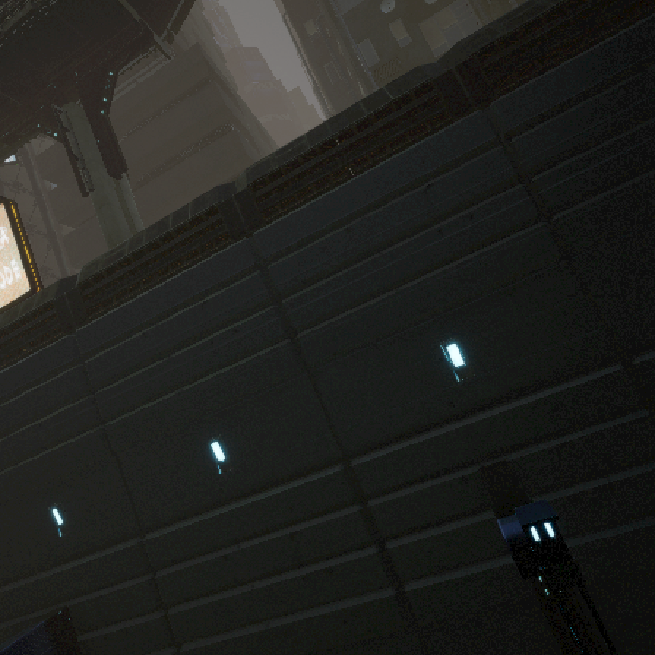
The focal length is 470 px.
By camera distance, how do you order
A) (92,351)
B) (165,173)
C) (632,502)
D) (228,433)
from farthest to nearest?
(165,173)
(92,351)
(228,433)
(632,502)

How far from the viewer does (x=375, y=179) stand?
1096 centimetres

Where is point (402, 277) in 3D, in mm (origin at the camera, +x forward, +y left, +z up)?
(10741, -1607, 1132)

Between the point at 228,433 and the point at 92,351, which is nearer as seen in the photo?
the point at 228,433

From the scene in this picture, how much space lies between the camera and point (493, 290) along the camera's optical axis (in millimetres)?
10544

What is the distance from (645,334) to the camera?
9951 millimetres

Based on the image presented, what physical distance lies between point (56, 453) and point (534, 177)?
13944 mm

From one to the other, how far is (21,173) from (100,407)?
105 ft

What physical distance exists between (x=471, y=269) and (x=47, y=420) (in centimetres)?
1200

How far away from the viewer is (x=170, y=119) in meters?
24.3

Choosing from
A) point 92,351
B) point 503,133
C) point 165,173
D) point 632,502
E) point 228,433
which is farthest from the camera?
point 165,173

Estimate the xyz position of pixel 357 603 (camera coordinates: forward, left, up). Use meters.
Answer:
(10.67, -0.60, -6.15)

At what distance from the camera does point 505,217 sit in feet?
34.0

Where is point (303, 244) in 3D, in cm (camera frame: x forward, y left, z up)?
(1146, 66, 203)

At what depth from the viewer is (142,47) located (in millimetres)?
17246

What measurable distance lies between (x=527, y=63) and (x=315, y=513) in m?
11.2

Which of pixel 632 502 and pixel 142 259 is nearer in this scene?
pixel 632 502

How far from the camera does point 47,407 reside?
12673mm

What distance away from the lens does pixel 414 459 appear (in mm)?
10530

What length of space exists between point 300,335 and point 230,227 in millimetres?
3563

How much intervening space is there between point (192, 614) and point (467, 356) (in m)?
9.22

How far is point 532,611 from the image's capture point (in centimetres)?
1014

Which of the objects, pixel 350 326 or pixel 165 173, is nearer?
pixel 350 326
